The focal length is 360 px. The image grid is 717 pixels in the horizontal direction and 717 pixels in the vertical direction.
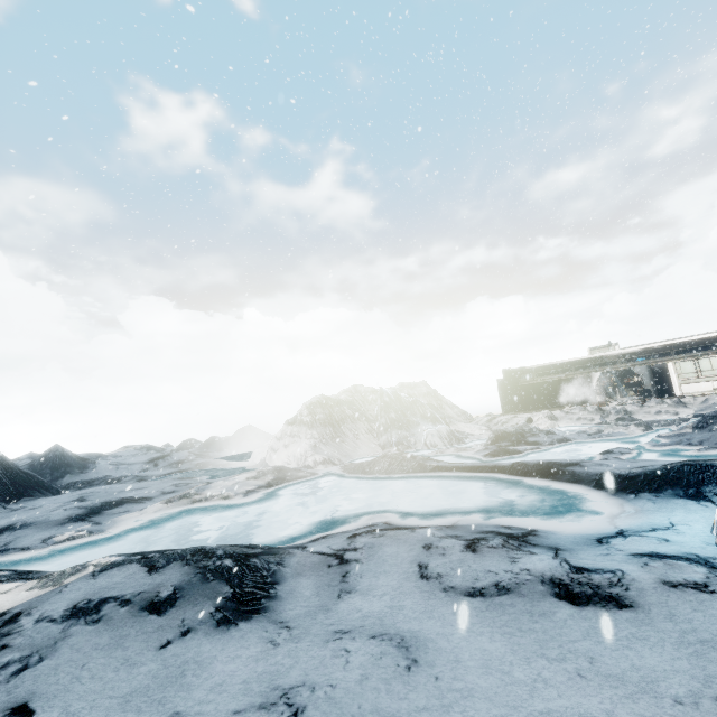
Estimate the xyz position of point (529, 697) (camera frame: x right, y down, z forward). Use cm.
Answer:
(172, 341, 361)

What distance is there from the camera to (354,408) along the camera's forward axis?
32.6 meters

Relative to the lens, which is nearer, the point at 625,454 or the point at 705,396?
the point at 625,454

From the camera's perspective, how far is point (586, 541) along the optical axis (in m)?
6.98

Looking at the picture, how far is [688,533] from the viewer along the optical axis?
6.73 meters

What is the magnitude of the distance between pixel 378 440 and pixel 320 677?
83.7 ft

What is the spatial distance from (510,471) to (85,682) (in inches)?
534

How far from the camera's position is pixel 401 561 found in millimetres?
7004

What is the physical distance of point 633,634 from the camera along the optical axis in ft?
13.6

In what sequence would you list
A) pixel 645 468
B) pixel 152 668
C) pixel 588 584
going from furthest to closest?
pixel 645 468 → pixel 588 584 → pixel 152 668

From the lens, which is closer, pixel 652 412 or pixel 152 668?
pixel 152 668

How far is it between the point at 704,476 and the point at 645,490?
127cm

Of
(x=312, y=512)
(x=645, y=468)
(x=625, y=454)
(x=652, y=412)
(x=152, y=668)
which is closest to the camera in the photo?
(x=152, y=668)

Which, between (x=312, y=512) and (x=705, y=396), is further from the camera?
(x=705, y=396)

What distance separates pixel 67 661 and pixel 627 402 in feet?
116

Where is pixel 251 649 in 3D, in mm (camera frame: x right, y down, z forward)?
(-1443, 3922, 4836)

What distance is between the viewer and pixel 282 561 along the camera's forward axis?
779 cm

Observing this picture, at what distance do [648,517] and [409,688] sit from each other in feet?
23.9

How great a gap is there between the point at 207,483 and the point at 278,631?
16.4 meters

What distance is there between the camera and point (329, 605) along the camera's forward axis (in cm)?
593

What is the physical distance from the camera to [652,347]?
31.2m

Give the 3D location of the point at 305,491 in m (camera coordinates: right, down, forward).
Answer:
(-2.62, 6.53, 17.64)

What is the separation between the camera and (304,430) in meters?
27.1
